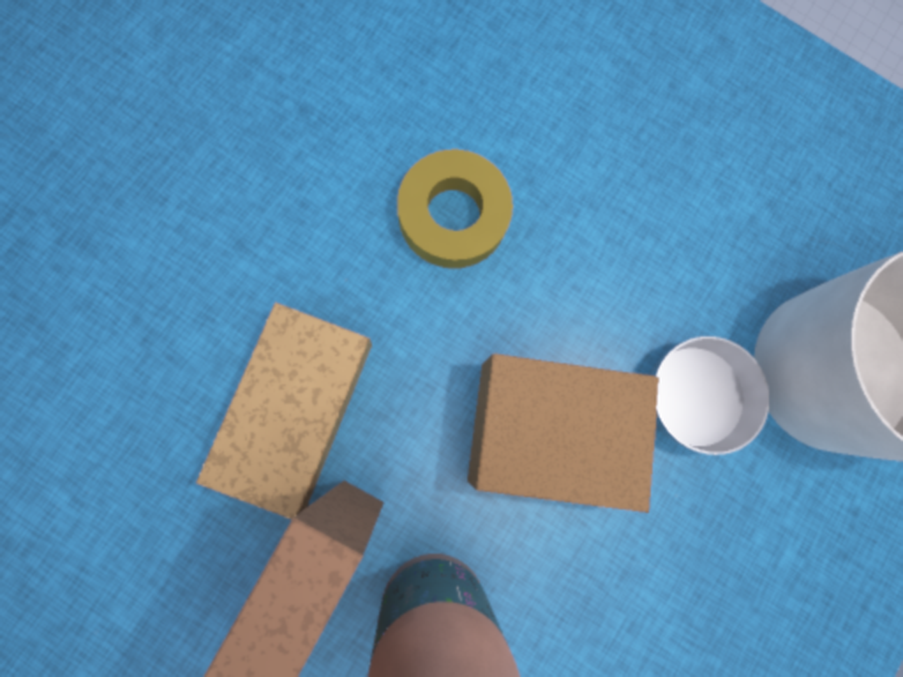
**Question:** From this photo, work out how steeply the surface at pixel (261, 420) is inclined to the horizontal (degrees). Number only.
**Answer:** 0

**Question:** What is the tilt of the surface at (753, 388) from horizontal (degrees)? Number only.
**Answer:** 82

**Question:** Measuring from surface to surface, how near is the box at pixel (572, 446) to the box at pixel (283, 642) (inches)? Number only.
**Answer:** 2

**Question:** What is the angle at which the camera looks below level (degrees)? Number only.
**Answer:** 81

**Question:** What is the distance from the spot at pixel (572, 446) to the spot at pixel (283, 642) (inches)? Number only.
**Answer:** 6

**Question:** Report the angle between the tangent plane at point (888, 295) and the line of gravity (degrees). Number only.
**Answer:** 4

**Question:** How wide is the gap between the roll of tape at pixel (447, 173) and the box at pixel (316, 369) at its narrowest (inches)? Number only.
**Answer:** 2

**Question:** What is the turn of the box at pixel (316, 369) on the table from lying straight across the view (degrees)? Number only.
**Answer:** 69

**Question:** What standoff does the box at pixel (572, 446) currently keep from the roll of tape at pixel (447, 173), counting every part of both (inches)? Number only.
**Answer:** 2

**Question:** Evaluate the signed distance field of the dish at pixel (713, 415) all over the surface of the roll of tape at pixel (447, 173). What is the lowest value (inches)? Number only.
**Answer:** 4

